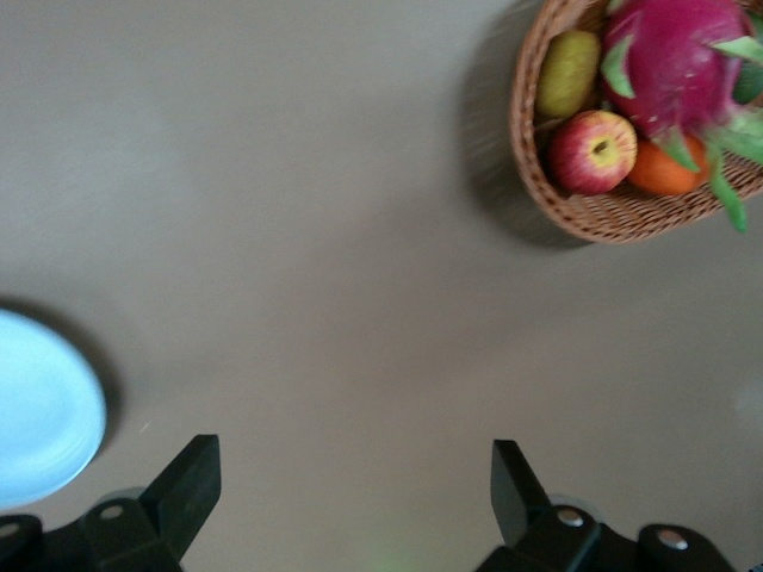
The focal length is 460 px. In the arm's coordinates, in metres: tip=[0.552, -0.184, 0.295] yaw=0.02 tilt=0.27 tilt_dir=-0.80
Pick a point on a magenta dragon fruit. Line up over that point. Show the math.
Magenta dragon fruit: pixel (674, 53)
Going straight down, the gripper lands at: (316, 272)
Error right in the image ≈ 0.269 m
Error up in the image ≈ 0.176 m
Image right, in the arm's axes = (cos(yaw), sin(yaw)) = (cos(0.02), sin(0.02)) = (1.000, 0.020)
Image up, in the arm's axes = (-sin(yaw), cos(yaw)) = (-0.020, 1.000)
Move = error right * image right + error up * image up = 0.269 * (1.000, 0.020) + 0.176 * (-0.020, 1.000) = (0.265, 0.181) m
Target = tip + move = (0.552, -0.184) + (0.265, 0.181) = (0.817, -0.003) m
Length of the move = sqrt(0.265^2 + 0.181^2) = 0.321 m
Lined up before the move (within 0.02 m)? 0.321 >= 0.02, so no
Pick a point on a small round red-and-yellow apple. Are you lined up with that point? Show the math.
Small round red-and-yellow apple: pixel (591, 149)
Going straight down, the gripper lands at: (316, 272)
Error right in the image ≈ 0.232 m
Error up in the image ≈ 0.108 m
Image right, in the arm's axes = (cos(yaw), sin(yaw)) = (cos(0.02), sin(0.02)) = (1.000, 0.020)
Image up, in the arm's axes = (-sin(yaw), cos(yaw)) = (-0.020, 1.000)
Move = error right * image right + error up * image up = 0.232 * (1.000, 0.020) + 0.108 * (-0.020, 1.000) = (0.230, 0.113) m
Target = tip + move = (0.552, -0.184) + (0.230, 0.113) = (0.782, -0.071) m
Length of the move = sqrt(0.230^2 + 0.113^2) = 0.256 m
Lined up (within 0.02 m)? 0.256 >= 0.02, so no
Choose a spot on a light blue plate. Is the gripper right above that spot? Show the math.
Light blue plate: pixel (51, 393)
Going straight down, the gripper lands at: (316, 272)
Error right in the image ≈ -0.251 m
Error up in the image ≈ -0.099 m
Image right, in the arm's axes = (cos(yaw), sin(yaw)) = (cos(0.02), sin(0.02)) = (1.000, 0.020)
Image up, in the arm's axes = (-sin(yaw), cos(yaw)) = (-0.020, 1.000)
Move = error right * image right + error up * image up = -0.251 * (1.000, 0.020) + (-0.099) * (-0.020, 1.000) = (-0.249, -0.104) m
Target = tip + move = (0.552, -0.184) + (-0.249, -0.104) = (0.303, -0.288) m
Length of the move = sqrt((-0.249)^2 + (-0.104)^2) = 0.270 m
Lined up (within 0.02 m)? 0.270 >= 0.02, so no
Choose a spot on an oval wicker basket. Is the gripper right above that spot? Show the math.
Oval wicker basket: pixel (624, 215)
Going straight down, the gripper lands at: (316, 272)
Error right in the image ≈ 0.292 m
Error up in the image ≈ 0.048 m
Image right, in the arm's axes = (cos(yaw), sin(yaw)) = (cos(0.02), sin(0.02)) = (1.000, 0.020)
Image up, in the arm's axes = (-sin(yaw), cos(yaw)) = (-0.020, 1.000)
Move = error right * image right + error up * image up = 0.292 * (1.000, 0.020) + 0.048 * (-0.020, 1.000) = (0.291, 0.054) m
Target = tip + move = (0.552, -0.184) + (0.291, 0.054) = (0.843, -0.130) m
Length of the move = sqrt(0.291^2 + 0.054^2) = 0.296 m
Lined up (within 0.02 m)? 0.296 >= 0.02, so no
